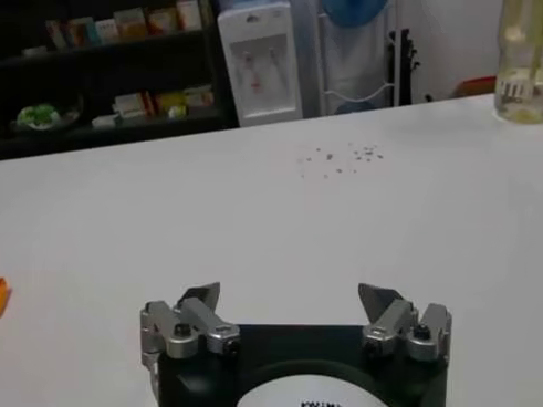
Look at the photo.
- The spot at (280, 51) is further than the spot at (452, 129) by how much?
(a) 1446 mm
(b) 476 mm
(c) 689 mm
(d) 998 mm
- (d) 998 mm
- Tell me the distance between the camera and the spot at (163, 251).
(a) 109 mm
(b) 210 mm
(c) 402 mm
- (c) 402 mm
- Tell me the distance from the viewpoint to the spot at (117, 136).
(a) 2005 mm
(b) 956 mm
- (a) 2005 mm
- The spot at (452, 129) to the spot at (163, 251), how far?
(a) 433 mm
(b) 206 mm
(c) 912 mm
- (a) 433 mm
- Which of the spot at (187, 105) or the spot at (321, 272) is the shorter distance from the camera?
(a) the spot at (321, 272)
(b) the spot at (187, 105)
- (a) the spot at (321, 272)
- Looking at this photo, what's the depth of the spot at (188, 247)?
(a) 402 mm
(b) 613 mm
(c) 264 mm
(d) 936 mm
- (a) 402 mm
